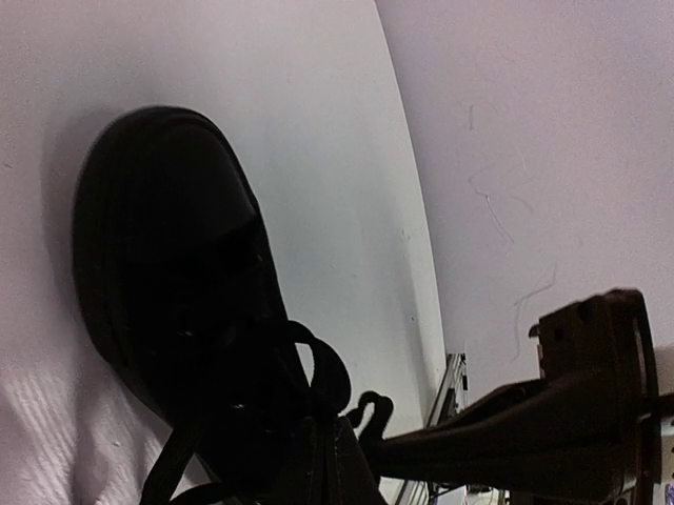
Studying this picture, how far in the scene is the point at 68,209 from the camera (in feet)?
0.355

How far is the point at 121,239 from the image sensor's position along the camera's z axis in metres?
0.092

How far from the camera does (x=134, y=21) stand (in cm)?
13.4

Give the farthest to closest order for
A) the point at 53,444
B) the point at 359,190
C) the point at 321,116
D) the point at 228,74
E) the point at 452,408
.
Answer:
the point at 452,408 > the point at 359,190 > the point at 321,116 > the point at 228,74 > the point at 53,444

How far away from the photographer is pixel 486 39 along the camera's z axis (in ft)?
1.673

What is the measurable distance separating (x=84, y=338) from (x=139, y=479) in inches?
2.52

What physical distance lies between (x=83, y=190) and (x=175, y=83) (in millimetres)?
92

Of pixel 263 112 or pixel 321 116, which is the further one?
pixel 321 116

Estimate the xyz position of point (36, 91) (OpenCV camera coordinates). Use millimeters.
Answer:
(-109, -58, 94)

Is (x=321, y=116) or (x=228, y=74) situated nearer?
(x=228, y=74)

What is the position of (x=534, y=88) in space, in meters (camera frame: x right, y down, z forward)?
(0.348, -0.265, 0.497)

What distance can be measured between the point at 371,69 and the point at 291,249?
328 millimetres

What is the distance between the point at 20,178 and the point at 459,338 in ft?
2.310

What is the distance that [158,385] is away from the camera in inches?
4.00

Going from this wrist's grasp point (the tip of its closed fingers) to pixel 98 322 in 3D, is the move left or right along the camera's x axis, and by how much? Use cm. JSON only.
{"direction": "left", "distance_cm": 7.4}

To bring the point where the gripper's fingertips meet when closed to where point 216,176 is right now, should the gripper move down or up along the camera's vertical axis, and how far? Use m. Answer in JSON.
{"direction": "up", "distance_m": 0.076}

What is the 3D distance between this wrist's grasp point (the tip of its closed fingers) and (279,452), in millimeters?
43

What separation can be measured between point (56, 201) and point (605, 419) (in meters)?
0.200

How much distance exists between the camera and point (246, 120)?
0.208m

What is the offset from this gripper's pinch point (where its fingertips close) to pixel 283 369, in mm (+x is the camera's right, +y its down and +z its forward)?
(-17, -5, 36)

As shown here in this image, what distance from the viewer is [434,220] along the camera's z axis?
0.628 m

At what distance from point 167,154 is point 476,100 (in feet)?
1.904

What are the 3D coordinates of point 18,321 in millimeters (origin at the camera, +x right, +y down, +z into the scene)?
(-102, 25, 86)

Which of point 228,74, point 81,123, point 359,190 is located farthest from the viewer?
point 359,190

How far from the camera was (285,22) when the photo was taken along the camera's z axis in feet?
0.860

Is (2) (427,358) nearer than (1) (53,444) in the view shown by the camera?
No

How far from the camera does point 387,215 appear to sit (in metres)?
0.412
